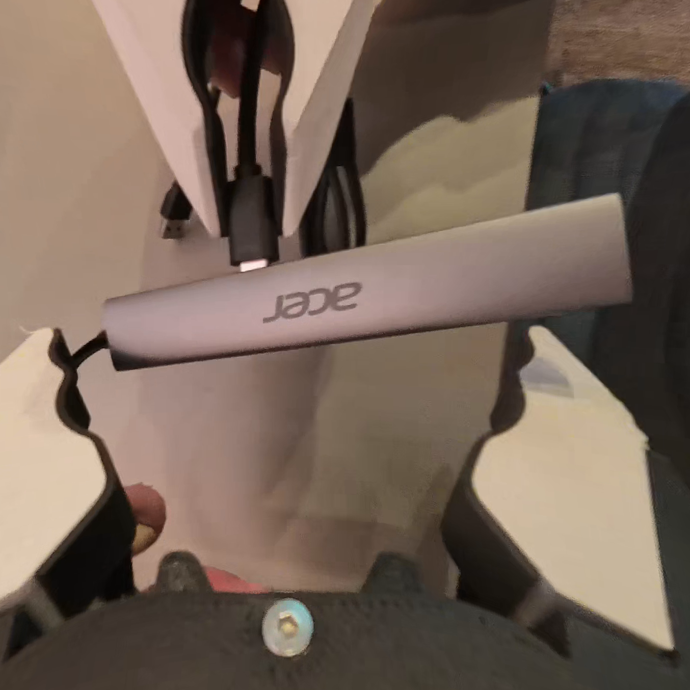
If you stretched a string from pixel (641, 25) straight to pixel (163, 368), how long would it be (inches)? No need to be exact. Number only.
52
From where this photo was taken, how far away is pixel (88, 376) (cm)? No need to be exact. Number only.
20
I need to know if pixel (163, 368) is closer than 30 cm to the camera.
yep
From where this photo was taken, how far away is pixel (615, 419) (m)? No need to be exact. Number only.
0.09
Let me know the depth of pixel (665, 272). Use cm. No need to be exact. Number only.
22
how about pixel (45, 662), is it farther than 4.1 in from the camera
nope
